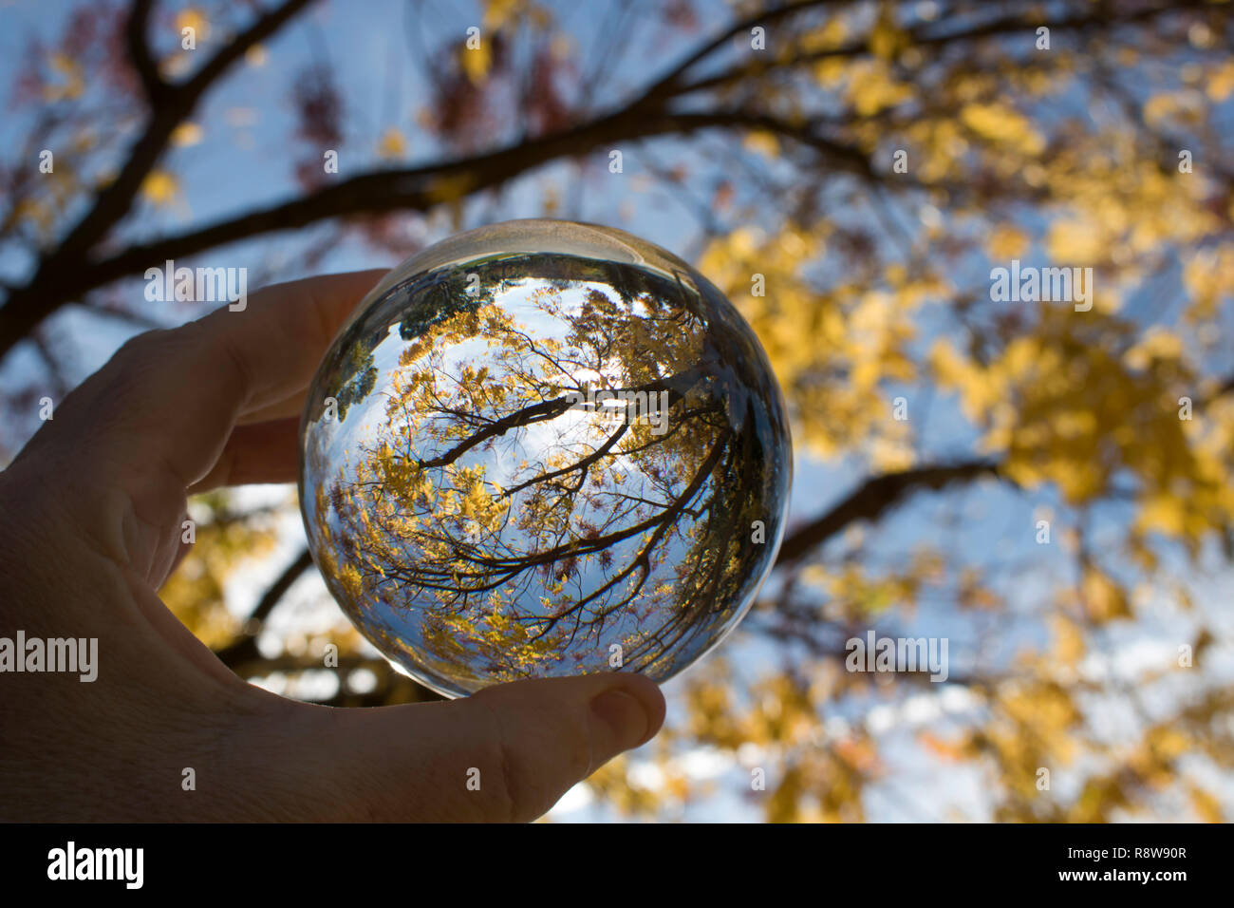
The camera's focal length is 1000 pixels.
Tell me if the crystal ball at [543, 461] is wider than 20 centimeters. No.
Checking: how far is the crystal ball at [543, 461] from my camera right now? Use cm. 15.4
